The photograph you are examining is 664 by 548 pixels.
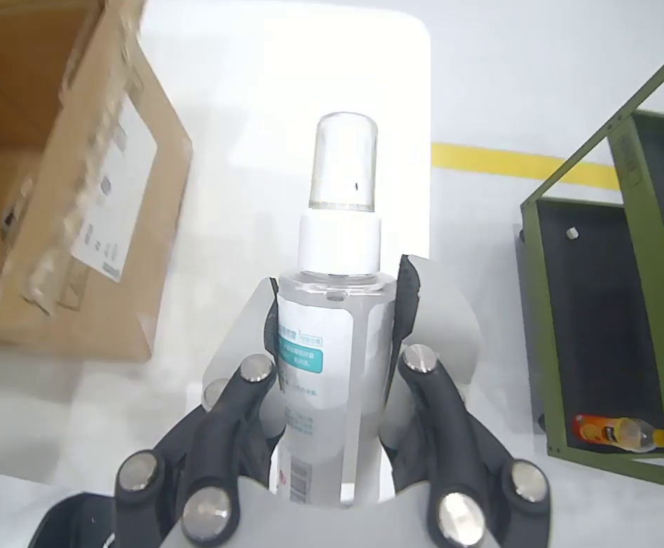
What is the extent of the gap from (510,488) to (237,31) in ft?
1.75

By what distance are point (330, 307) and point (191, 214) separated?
0.30 m

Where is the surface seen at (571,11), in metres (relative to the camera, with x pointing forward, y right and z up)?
(1.397, 1.052, 1.162)

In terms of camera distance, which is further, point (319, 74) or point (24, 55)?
point (319, 74)

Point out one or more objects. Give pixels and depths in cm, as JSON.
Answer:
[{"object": "spray bottle", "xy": [318, 349], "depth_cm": 10.0}]

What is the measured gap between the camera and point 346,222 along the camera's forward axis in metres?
0.10

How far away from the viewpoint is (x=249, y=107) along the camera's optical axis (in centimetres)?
39.4

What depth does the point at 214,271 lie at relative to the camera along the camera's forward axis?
330mm

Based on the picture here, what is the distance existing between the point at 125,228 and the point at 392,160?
266mm

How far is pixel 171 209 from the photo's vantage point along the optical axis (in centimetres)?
33.4

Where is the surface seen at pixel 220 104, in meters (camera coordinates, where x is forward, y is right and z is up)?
(0.396, -0.132, 0.196)

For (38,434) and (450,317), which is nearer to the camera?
(450,317)

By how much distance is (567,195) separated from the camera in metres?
1.07

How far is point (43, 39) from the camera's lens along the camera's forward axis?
0.25 metres

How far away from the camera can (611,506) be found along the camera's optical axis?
0.78 metres

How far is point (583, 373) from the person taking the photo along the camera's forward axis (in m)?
0.76

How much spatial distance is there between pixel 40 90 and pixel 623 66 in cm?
190.4
